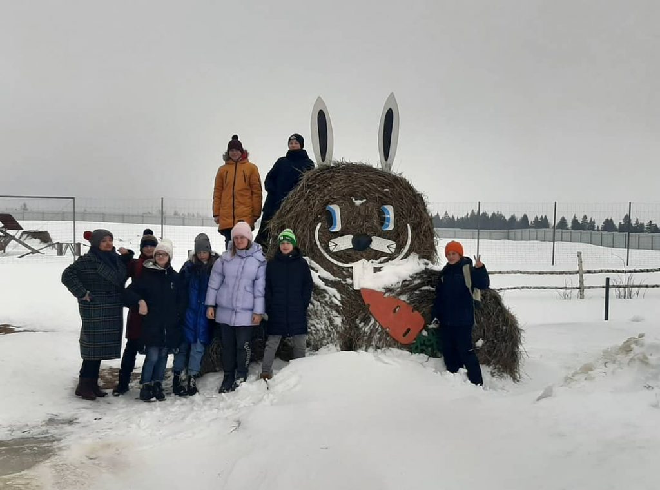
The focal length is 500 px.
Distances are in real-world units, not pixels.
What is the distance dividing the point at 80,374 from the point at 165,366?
2.51 feet

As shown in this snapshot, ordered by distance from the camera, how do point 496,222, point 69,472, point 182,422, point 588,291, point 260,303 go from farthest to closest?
1. point 496,222
2. point 588,291
3. point 260,303
4. point 182,422
5. point 69,472

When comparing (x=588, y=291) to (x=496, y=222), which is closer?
(x=588, y=291)

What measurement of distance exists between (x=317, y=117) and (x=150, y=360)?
2.89 meters

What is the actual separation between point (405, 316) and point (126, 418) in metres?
2.53

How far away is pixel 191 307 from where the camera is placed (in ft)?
14.7

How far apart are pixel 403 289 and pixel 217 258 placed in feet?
5.95

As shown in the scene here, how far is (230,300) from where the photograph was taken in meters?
4.30

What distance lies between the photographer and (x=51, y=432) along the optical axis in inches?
138

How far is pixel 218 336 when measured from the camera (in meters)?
4.62

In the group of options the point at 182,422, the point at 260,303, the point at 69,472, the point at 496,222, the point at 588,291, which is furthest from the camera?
the point at 496,222

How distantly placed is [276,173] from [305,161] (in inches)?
13.1

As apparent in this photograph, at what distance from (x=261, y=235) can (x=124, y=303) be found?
1.57m

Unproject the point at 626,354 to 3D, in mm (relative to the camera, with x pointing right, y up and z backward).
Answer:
(2113, -784, -3533)

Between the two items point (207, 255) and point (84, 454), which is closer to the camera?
point (84, 454)

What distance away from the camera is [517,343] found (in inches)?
193

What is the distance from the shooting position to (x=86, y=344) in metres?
4.35

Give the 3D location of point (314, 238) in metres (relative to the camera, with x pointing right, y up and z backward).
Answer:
(-0.15, 0.06, -4.84)

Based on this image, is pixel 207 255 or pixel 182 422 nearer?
pixel 182 422

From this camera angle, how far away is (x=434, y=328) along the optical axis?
4.76m

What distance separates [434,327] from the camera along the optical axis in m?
4.76

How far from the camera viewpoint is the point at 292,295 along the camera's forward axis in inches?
172

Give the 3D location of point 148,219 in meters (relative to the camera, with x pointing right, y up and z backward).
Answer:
(-7.44, 1.04, -20.30)
